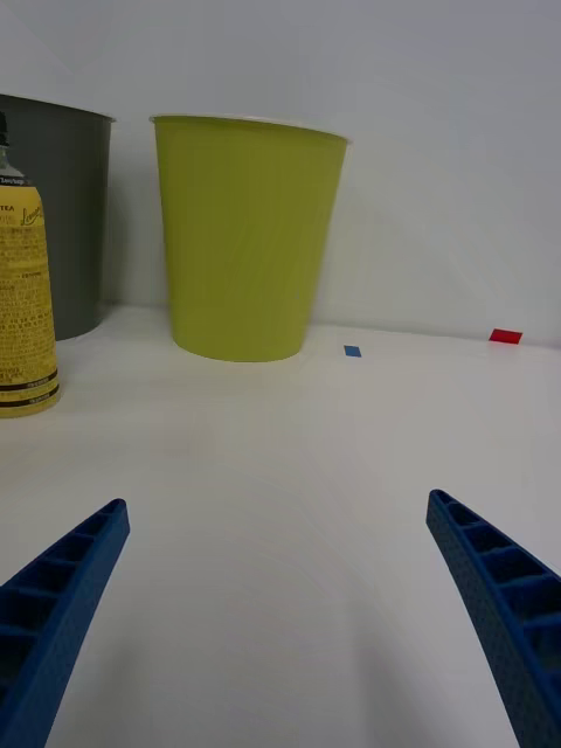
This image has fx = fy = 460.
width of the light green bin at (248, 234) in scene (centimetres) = 16.9
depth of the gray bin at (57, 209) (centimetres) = 44.5
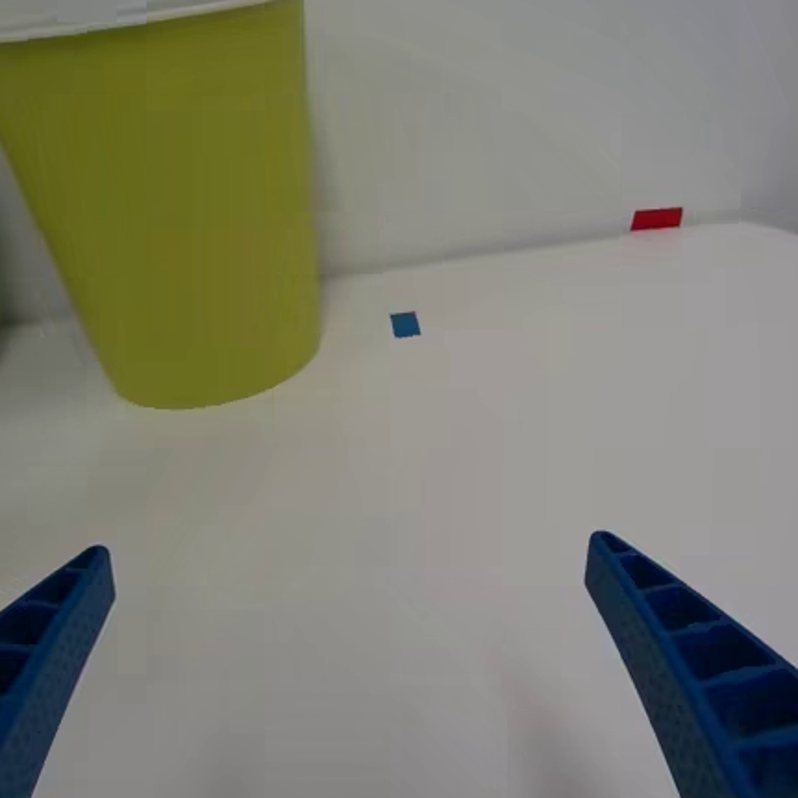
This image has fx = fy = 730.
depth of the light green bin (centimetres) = 39.9
